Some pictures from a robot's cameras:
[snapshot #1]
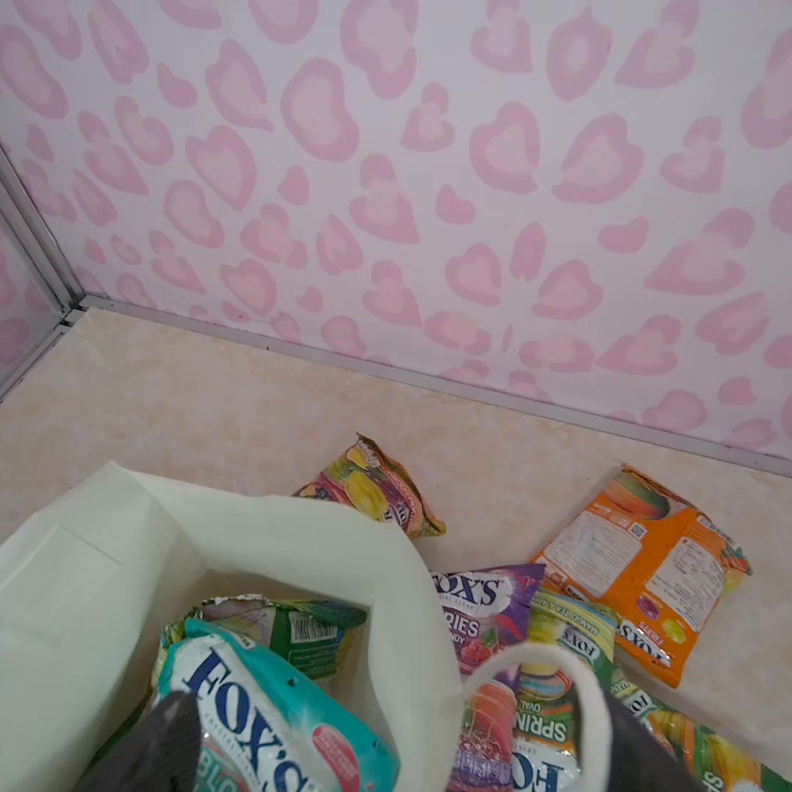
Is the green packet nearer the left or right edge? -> right
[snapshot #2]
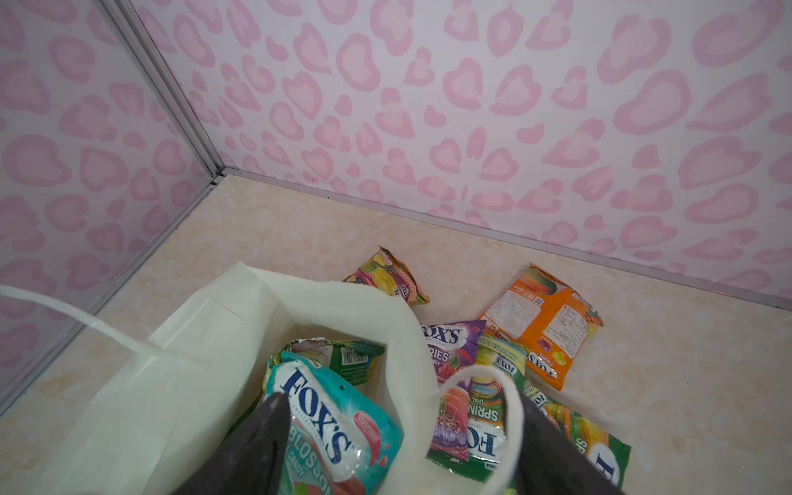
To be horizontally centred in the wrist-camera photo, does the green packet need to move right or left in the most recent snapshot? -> left
